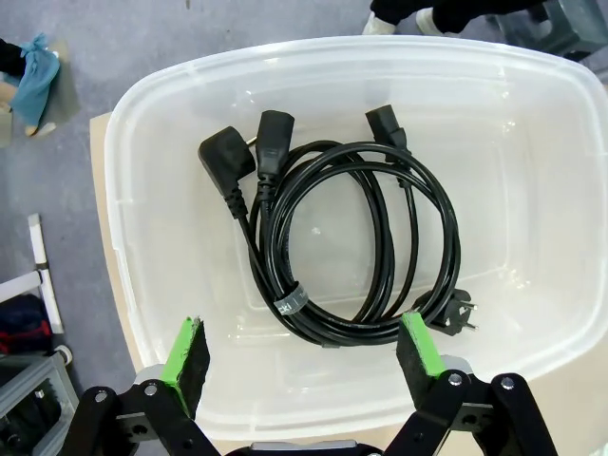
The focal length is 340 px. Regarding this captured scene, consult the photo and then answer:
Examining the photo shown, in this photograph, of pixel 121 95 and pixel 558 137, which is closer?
pixel 558 137

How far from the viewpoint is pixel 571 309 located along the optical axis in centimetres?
21.3

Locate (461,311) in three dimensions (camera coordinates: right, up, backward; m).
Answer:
(0.122, -0.059, -0.242)

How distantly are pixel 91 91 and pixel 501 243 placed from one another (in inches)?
54.68

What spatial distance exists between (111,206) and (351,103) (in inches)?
6.78

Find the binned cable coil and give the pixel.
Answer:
[356,251]

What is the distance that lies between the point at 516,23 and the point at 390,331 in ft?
4.603

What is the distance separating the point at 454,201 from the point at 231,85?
0.665 feet

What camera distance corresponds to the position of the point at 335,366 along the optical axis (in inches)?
9.12

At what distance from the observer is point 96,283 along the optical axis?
1.152 metres

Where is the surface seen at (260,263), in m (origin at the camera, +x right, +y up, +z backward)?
(-0.030, -0.021, -0.243)

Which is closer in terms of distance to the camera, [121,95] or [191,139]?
[191,139]

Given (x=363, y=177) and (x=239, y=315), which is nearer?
(x=363, y=177)

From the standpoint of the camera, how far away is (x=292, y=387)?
212 mm

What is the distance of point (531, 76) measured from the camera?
0.177 m

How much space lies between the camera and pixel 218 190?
23.9cm

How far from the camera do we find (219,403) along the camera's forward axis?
0.192 meters

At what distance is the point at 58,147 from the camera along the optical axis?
1089mm
